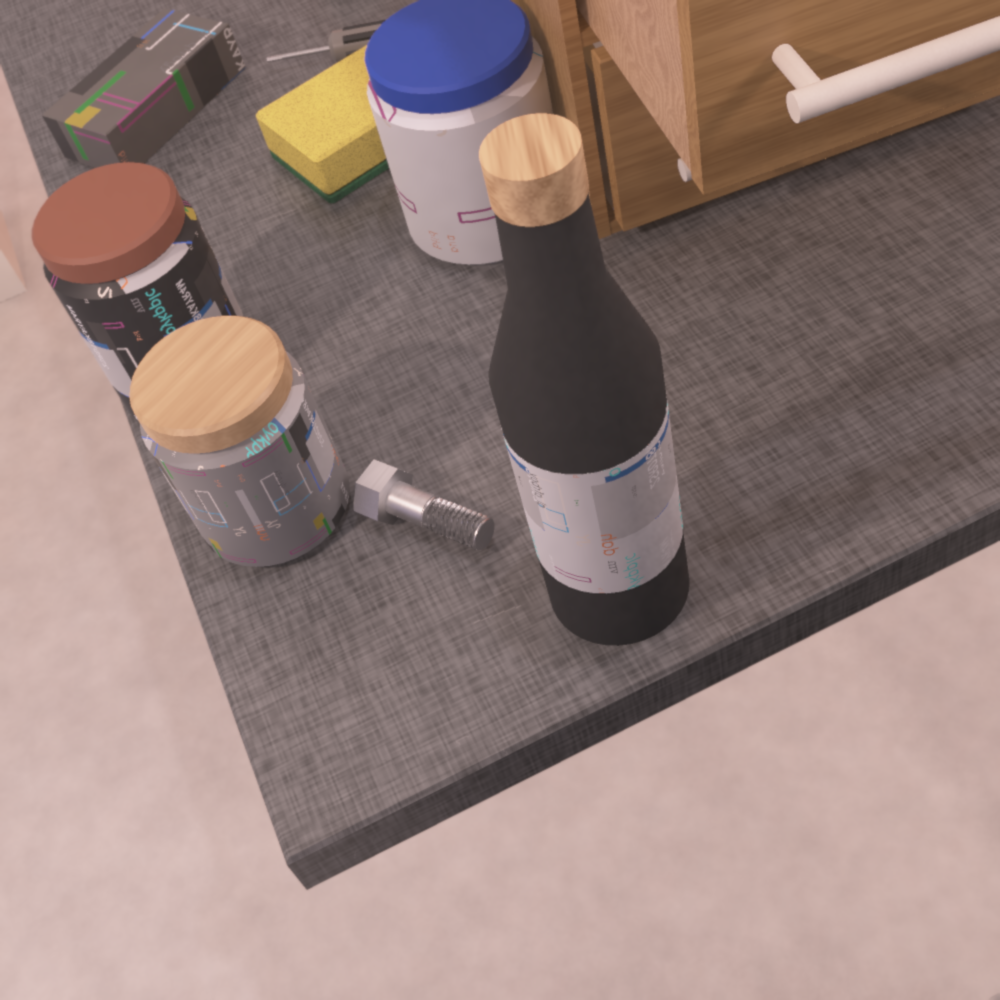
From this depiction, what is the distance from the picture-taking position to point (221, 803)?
1.526 m

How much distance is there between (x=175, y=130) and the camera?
820 mm

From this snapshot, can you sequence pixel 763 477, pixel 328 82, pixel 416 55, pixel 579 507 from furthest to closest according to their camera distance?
pixel 328 82 → pixel 416 55 → pixel 763 477 → pixel 579 507

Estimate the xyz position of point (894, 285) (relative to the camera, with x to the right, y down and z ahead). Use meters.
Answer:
(0.190, -0.103, 0.635)

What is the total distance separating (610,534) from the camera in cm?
48.1

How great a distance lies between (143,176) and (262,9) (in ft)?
1.126

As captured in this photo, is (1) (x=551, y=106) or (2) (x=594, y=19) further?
(1) (x=551, y=106)

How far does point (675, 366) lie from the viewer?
63.0cm

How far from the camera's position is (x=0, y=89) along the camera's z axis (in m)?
2.556

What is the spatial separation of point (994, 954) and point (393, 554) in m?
0.955

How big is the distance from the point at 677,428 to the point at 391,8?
41.6 centimetres

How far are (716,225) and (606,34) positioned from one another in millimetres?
139

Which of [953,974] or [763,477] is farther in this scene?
[953,974]

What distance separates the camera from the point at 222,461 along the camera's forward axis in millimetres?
538

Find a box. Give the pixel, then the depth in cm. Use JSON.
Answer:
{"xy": [145, 90], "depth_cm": 79.7}

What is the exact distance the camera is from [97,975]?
142.7 centimetres

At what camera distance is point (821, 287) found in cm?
64.3

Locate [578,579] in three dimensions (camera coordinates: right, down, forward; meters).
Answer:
(0.030, 0.031, 0.508)

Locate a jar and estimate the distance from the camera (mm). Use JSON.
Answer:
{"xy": [128, 264], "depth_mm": 579}
